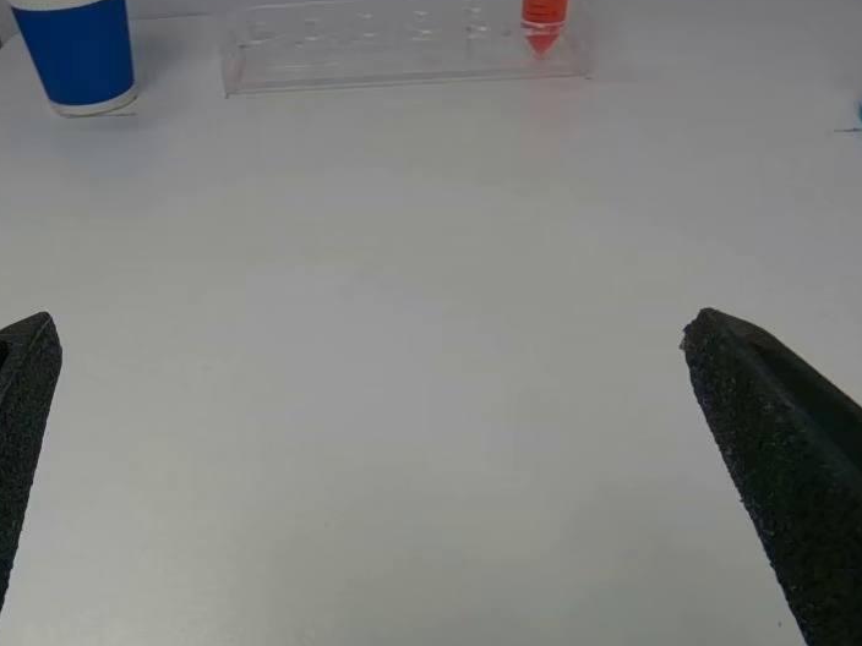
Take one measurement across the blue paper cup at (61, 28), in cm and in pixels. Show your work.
Physical span ≈ 6.5 cm
Endpoints: (22, 33), (127, 21)
Span in the image = √((127 - 22)² + (33 - 21)²) = 106 px
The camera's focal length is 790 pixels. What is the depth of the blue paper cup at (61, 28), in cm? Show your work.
Depth = focal length × physical span / span in the image = 790 × 6.5 / 106 = 48.4 cm
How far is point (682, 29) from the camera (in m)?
0.55
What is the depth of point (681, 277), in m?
0.34
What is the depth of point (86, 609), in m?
0.24
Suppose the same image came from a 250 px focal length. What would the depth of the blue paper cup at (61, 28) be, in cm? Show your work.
Depth = focal length × physical span / span in the image = 250 × 6.5 / 106 = 15.3 cm
